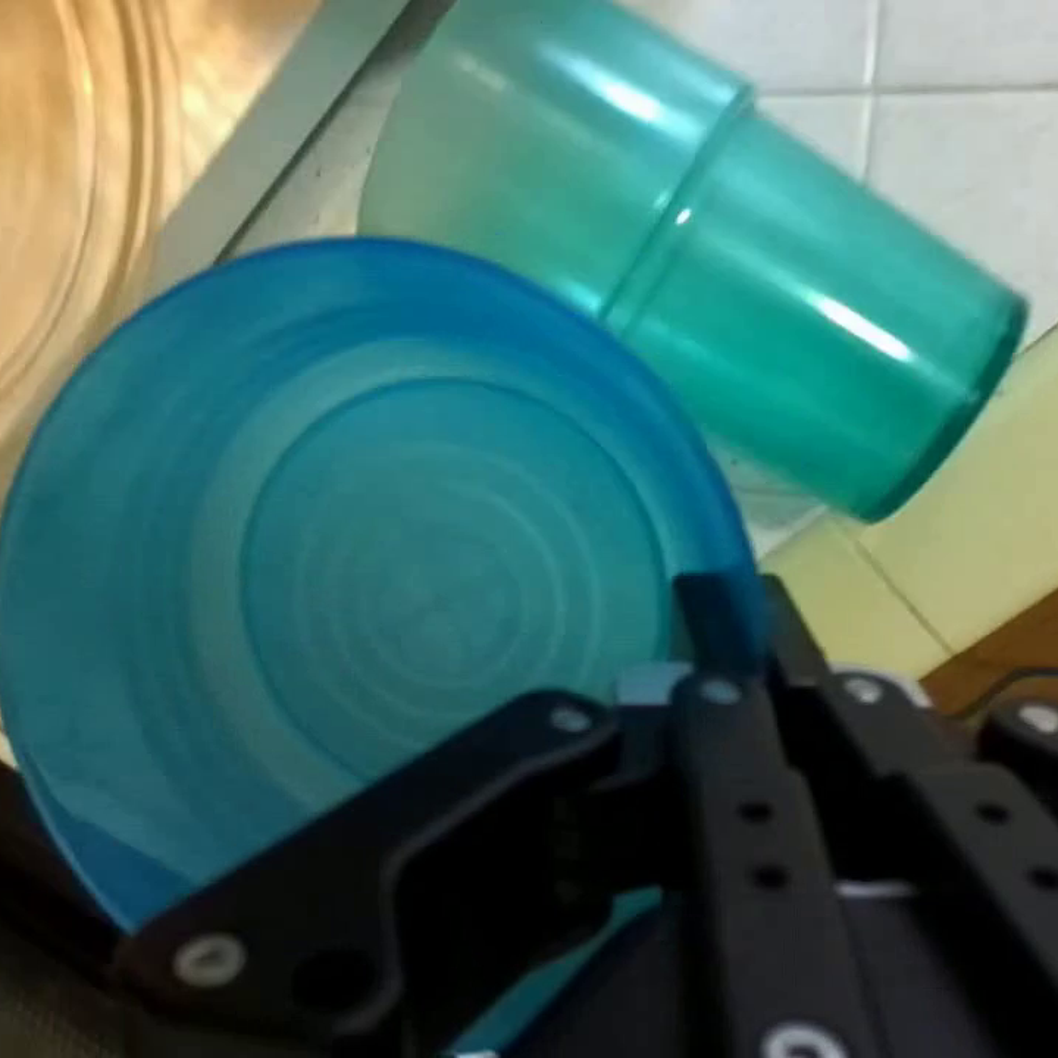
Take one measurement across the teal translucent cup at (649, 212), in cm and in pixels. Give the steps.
Physical size ≈ 14.2 cm
Edge pixels: (411, 71), (980, 408)
Size in pixels = √((980 − 411)² + (408 − 71)²) = 661 px
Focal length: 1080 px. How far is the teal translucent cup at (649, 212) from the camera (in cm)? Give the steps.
Depth = focal length × physical size ÷ size in pixels = 1080 × 14.2 ÷ 661 = 23.2 cm
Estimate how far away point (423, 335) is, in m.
0.162
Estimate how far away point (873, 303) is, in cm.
23.3
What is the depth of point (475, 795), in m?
0.105
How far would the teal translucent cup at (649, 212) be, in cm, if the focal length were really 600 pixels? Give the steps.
Depth = focal length × physical size ÷ size in pixels = 600 × 14.2 ÷ 661 = 12.9 cm
